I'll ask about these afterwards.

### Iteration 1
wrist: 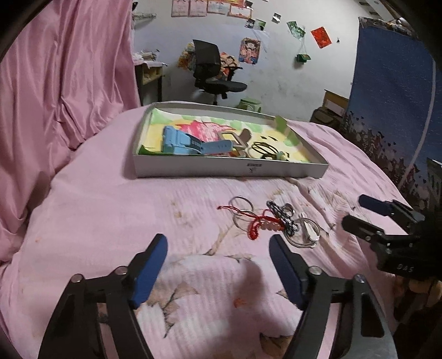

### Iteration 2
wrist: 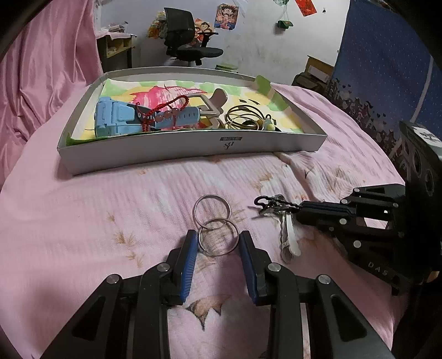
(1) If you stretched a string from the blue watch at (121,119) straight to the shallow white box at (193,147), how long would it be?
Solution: 0.071 m
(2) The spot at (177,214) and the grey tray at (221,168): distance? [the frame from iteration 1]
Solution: 0.096 m
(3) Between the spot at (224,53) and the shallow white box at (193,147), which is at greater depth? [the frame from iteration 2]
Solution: The spot at (224,53)
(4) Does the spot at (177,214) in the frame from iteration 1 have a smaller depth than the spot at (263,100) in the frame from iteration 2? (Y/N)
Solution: Y
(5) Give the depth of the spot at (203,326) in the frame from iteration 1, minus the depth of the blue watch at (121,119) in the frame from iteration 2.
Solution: -0.036 m
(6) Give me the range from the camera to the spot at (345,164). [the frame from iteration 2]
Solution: 0.238 m
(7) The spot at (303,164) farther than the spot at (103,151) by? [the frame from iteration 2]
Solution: 0.072 m
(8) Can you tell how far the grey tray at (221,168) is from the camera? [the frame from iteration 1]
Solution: 0.228 m
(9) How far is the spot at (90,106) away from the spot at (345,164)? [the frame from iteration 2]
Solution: 0.422 m
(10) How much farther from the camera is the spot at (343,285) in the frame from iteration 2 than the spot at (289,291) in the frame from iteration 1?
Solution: 0.028 m
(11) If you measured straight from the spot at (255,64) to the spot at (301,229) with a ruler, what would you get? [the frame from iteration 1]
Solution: 2.266 m
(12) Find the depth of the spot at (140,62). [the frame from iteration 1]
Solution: 0.636 m
